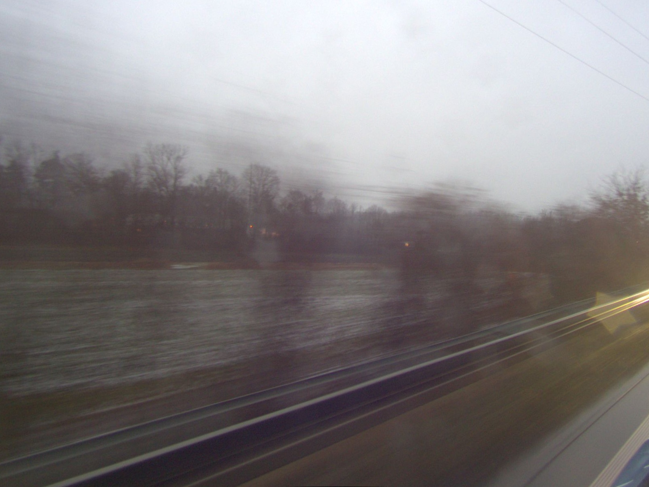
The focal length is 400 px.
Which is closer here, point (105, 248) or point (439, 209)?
point (105, 248)

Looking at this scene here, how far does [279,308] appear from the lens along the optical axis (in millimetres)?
27935

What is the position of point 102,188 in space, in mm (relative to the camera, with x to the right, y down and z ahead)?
(-2113, -501, 3899)

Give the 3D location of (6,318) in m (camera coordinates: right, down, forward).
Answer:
(-2.93, 0.66, 3.83)

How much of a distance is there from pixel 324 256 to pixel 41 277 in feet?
11.3

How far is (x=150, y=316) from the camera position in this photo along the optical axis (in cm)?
2376

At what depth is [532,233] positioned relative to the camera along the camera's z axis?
1239 centimetres

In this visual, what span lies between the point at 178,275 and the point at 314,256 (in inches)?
110

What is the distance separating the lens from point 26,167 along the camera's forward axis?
4011mm

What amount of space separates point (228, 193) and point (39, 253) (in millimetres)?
2310

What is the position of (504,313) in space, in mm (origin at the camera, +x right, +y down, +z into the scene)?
(4563, 1686, 10037)

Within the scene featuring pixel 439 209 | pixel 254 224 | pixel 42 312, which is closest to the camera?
pixel 42 312

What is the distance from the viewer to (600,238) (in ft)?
50.7

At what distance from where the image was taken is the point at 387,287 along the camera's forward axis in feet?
21.9

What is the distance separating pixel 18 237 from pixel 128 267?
1.07m

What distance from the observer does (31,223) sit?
4.01 m

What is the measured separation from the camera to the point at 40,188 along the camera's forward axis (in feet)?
14.5

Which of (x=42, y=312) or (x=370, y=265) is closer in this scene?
(x=42, y=312)

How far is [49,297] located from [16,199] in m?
0.95

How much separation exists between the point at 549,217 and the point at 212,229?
13.3 metres

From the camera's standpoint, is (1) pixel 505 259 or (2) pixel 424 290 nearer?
(2) pixel 424 290

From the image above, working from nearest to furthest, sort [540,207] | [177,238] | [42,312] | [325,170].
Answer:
[42,312]
[177,238]
[325,170]
[540,207]

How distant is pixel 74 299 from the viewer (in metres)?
4.27
